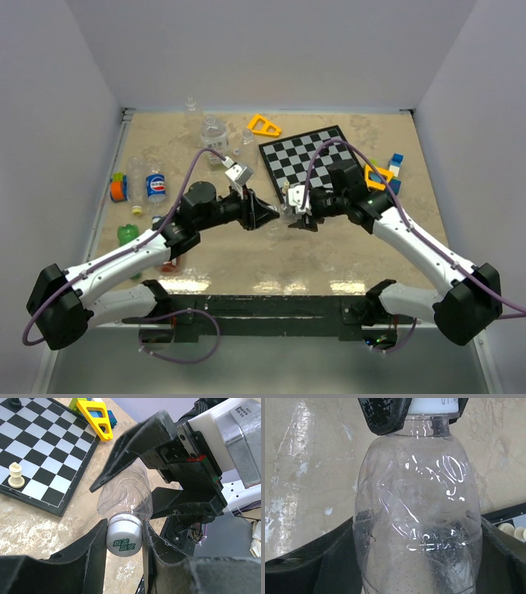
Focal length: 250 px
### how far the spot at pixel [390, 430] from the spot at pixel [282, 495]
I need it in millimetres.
252 millimetres.

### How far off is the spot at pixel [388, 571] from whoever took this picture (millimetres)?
91 millimetres.

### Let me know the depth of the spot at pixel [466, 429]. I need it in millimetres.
349 millimetres.

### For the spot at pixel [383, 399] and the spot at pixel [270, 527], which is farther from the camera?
The spot at pixel [270, 527].

